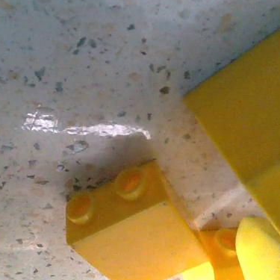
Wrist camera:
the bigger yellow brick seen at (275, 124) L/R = Right.
